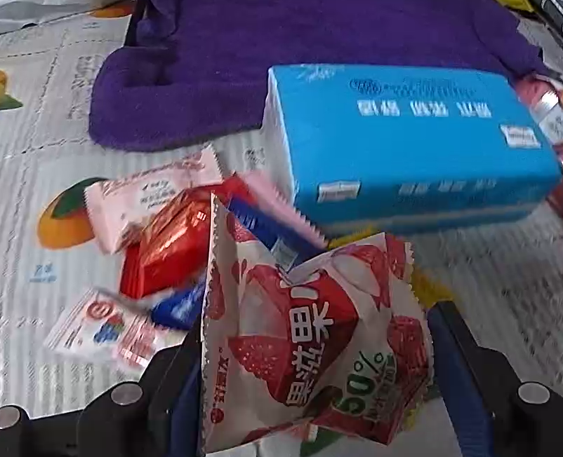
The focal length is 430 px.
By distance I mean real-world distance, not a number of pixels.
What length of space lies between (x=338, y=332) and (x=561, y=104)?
0.21 m

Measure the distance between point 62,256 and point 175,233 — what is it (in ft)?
0.27

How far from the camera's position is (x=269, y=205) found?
0.18 m

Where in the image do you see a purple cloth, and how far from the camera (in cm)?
(309,29), 33.8 cm

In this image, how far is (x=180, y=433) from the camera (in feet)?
0.24

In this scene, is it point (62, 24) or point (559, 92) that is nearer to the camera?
point (559, 92)

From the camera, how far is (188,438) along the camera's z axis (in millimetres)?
78

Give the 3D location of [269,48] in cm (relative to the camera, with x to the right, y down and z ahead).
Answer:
(-1.1, -14.1, 31.7)

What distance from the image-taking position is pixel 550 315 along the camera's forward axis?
0.21m

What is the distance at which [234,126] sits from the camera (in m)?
0.26

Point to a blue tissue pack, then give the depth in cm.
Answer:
(407, 141), 19.2 cm

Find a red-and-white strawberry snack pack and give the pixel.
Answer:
(309, 345)

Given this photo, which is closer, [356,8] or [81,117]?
[81,117]

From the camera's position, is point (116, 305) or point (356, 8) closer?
point (116, 305)

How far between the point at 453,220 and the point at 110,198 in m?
0.19

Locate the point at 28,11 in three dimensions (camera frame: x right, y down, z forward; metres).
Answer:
(-0.248, -0.198, 0.321)

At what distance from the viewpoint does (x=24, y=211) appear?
223 millimetres

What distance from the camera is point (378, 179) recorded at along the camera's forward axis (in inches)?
7.22

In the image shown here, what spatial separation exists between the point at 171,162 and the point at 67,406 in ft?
0.49

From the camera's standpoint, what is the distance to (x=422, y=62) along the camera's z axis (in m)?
0.33
